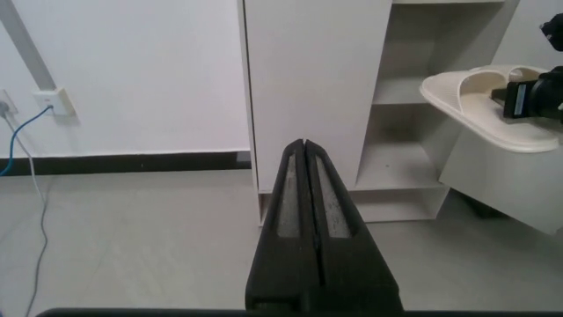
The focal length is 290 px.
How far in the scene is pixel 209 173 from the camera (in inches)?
34.69

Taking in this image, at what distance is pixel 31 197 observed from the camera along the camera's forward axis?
2.667 ft

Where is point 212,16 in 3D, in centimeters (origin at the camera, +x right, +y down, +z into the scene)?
(-15.3, -32.8, 65.1)

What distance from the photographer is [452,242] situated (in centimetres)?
72.2

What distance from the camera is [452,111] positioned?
35.6 cm

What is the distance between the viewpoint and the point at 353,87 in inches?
19.95

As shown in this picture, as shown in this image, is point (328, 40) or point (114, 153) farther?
point (114, 153)

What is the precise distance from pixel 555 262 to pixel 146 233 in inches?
39.53

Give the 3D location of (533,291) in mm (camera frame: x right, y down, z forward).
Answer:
(568, 292, 634)

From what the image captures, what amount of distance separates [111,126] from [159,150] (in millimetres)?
141

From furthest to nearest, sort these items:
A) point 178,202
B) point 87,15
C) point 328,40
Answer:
point 178,202
point 87,15
point 328,40

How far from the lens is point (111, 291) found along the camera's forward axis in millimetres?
616

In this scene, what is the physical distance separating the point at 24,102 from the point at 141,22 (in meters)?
0.401

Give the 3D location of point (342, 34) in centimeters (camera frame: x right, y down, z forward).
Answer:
(9.9, -19.8, 45.0)

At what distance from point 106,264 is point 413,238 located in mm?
749

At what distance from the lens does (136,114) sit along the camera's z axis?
2.565 feet

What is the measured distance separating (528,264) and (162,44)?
3.359ft

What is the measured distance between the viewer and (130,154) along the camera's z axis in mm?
847

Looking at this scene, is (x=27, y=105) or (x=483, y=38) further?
(x=27, y=105)

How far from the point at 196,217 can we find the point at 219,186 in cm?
11.8

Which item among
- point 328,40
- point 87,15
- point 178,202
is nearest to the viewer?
point 328,40

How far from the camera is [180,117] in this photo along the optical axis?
0.794m

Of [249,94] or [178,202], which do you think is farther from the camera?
[178,202]
